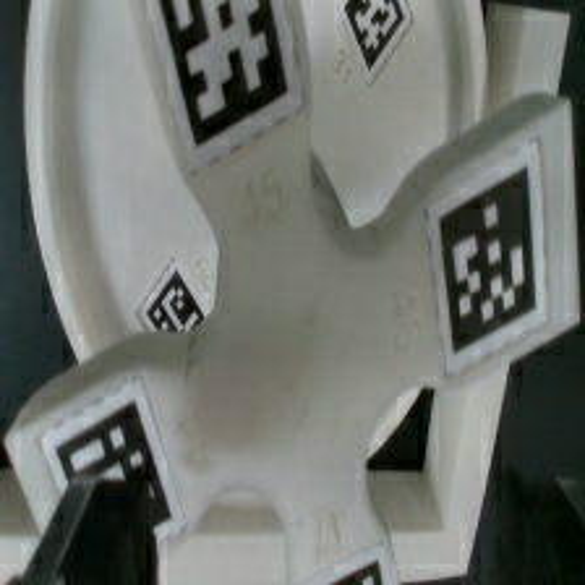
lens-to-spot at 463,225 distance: 8.9 centimeters
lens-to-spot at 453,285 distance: 9.2 centimeters
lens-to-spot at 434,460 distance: 24.3 centimeters
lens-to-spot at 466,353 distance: 9.6 centimeters
